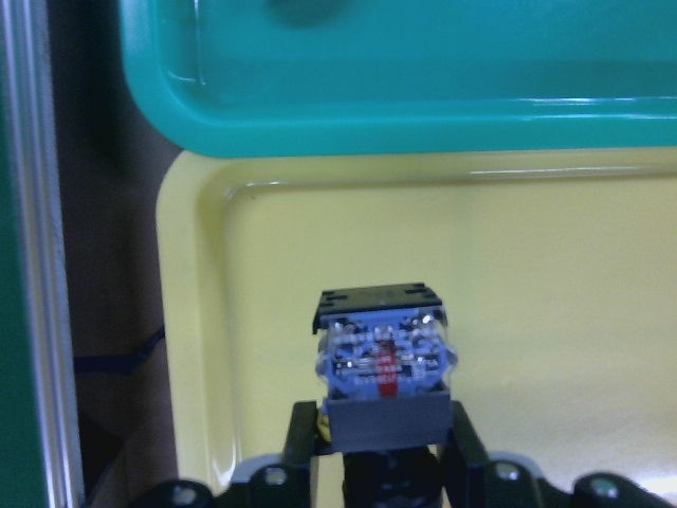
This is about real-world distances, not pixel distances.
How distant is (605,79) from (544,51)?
0.035m

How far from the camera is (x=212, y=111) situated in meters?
0.199

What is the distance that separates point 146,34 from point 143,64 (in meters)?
0.011

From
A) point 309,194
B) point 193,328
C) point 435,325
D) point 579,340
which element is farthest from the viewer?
point 579,340

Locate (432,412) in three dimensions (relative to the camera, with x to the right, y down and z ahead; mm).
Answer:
(24, 44, 132)

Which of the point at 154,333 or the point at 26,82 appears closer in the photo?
the point at 26,82

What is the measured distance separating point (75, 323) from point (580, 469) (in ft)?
0.900

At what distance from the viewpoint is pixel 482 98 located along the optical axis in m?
0.230

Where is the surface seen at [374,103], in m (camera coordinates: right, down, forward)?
(0.014, -0.067, 0.223)

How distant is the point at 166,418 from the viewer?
23.8 cm

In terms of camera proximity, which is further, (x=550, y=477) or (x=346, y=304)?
(x=550, y=477)

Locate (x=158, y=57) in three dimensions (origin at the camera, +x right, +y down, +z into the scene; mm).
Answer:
(-70, -73, 184)

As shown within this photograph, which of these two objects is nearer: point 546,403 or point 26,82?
point 26,82

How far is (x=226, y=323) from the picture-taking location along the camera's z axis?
228 millimetres

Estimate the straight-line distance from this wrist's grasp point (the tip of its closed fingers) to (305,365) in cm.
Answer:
8.7

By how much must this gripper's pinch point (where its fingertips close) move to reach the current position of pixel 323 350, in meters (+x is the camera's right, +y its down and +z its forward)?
(-0.017, -0.032, -0.024)

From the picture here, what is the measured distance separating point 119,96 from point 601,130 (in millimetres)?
209

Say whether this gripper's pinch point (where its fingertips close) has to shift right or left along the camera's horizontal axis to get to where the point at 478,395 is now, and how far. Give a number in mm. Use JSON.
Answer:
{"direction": "right", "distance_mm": 59}

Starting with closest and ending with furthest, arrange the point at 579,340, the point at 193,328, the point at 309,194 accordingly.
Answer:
the point at 193,328
the point at 309,194
the point at 579,340

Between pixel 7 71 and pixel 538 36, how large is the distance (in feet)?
0.703

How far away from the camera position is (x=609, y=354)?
10.34 inches

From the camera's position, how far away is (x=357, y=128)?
19.6 cm

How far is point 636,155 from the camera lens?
0.236 metres

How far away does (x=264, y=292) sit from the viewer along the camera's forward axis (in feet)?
0.761

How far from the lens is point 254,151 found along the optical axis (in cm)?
19.2

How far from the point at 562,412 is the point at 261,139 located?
0.697 ft

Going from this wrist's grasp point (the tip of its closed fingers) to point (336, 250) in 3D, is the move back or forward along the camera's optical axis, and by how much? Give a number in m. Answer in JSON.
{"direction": "forward", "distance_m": 0.074}
